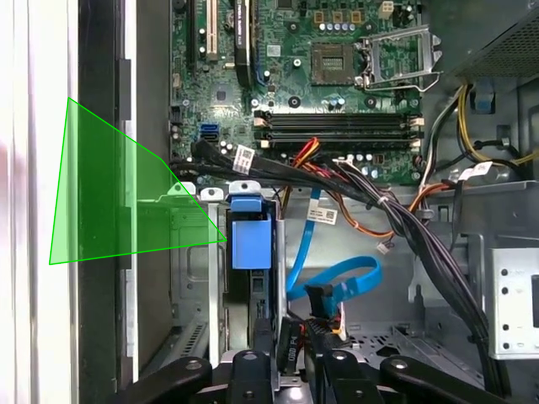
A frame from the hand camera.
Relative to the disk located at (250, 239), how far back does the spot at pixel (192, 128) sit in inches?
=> 5.5
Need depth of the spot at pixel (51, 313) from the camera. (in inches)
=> 13.3
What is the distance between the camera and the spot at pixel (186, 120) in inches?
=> 12.8
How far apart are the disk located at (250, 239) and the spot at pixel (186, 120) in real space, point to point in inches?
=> 7.4
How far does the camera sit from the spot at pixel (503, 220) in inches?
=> 8.7
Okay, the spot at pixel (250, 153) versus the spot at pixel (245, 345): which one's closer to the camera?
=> spot at pixel (245, 345)
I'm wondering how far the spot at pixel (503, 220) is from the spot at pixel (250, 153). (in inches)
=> 7.0
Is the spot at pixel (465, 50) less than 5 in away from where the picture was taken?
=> no
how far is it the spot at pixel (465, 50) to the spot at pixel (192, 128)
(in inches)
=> 9.7
